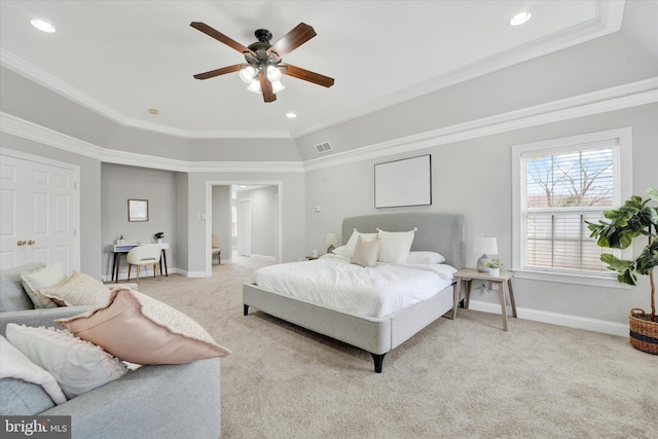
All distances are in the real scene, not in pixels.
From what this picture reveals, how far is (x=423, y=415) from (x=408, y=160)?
3454 mm

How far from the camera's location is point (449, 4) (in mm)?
2217

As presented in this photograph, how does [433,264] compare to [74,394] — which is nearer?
[74,394]

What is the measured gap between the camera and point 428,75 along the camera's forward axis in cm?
329

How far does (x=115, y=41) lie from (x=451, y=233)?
4.27 metres

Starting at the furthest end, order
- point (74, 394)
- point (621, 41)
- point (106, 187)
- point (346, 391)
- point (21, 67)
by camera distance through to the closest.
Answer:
1. point (106, 187)
2. point (21, 67)
3. point (621, 41)
4. point (346, 391)
5. point (74, 394)

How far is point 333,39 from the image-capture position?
8.72 feet

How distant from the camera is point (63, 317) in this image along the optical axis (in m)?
1.56

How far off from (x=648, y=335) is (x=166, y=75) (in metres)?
5.45

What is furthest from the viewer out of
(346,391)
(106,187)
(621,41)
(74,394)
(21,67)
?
(106,187)

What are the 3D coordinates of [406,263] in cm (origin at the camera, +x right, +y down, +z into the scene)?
(100, 57, 361)

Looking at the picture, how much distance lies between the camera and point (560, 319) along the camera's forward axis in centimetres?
313

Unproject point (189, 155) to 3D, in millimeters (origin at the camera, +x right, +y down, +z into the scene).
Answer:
(-2878, -1317, 5809)

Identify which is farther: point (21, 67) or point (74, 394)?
point (21, 67)

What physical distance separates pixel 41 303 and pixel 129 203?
4.91 m

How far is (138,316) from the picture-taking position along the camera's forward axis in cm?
99

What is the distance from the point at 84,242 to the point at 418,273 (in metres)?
5.34

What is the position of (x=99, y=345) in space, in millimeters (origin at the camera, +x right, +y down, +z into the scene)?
(-839, 462, 1027)

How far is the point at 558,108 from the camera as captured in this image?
3.10 meters

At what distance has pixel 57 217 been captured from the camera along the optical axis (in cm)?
421

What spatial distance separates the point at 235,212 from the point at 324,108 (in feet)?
24.1

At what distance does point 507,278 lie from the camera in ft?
10.0

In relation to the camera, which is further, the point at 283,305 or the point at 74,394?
the point at 283,305
